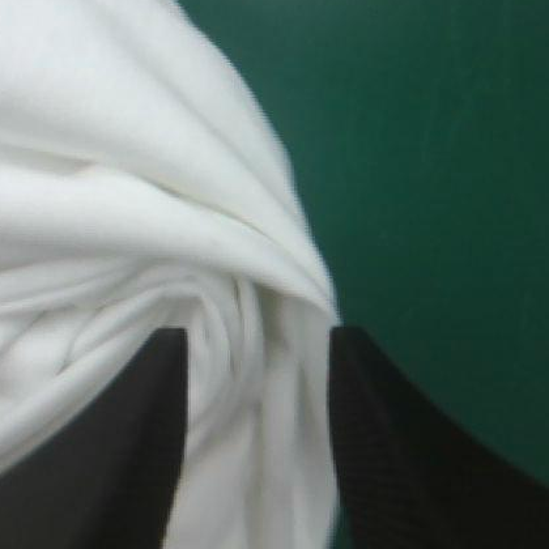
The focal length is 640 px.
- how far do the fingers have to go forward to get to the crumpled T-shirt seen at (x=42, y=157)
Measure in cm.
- 1.8 centimetres
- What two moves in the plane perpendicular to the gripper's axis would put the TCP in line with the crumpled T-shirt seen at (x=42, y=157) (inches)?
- left 1.7 inches and up 1.4 inches
